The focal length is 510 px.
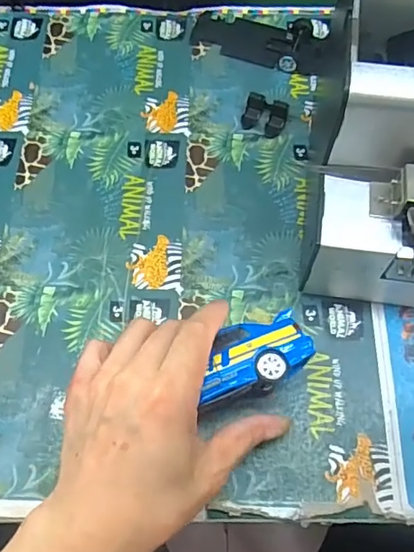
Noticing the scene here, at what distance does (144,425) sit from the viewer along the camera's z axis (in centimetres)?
25.0

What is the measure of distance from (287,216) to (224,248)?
0.058m

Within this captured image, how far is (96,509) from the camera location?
0.247 m

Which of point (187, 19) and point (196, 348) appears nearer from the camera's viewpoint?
point (196, 348)

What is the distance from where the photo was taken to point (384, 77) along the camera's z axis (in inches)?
10.56

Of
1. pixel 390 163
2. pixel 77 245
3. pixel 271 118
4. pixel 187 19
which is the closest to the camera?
pixel 390 163

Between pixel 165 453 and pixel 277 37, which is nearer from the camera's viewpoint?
pixel 165 453

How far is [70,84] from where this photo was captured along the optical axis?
18.24 inches

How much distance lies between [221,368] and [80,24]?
1.252 ft

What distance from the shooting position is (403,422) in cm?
33.7

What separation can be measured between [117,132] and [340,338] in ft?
0.832

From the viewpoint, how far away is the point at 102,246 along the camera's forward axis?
39.5 centimetres

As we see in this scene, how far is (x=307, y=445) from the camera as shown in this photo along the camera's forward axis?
13.07 inches

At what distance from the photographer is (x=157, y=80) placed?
1.515ft

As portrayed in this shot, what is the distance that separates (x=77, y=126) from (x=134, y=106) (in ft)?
0.174

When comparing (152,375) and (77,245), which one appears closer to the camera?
(152,375)

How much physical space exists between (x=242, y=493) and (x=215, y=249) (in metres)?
0.174

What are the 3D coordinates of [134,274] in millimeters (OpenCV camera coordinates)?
(-55, -1, 385)

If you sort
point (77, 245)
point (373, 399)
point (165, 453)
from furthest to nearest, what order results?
1. point (77, 245)
2. point (373, 399)
3. point (165, 453)

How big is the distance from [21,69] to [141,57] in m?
0.113

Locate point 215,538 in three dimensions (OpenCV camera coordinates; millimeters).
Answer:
(16, 501, 972)

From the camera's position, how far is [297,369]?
1.150 feet

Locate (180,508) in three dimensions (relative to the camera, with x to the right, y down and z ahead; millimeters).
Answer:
(-14, 117, 257)
